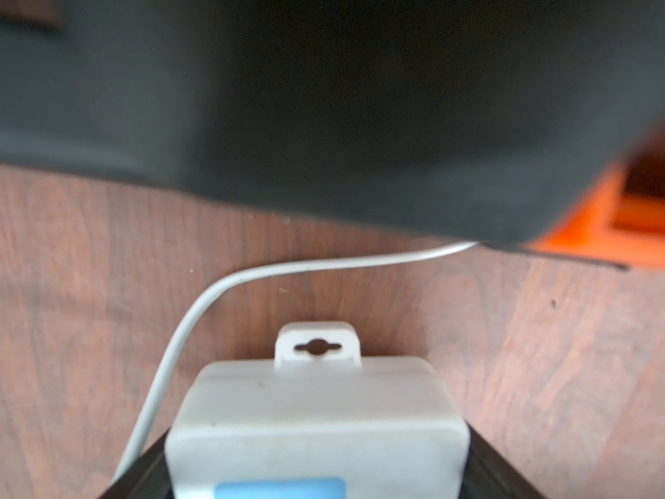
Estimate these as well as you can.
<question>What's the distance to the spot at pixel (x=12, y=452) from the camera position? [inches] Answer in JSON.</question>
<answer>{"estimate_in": 4.4}</answer>
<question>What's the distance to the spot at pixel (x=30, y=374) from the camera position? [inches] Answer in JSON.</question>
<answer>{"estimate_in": 3.9}</answer>
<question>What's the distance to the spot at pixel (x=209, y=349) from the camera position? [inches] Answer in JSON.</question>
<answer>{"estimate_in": 3.8}</answer>
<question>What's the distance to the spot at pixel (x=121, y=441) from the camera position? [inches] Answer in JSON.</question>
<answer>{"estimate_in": 4.4}</answer>
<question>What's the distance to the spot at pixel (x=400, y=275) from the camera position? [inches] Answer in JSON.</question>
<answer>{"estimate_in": 3.5}</answer>
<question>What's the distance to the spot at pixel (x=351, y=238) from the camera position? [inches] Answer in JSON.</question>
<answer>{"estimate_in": 3.4}</answer>
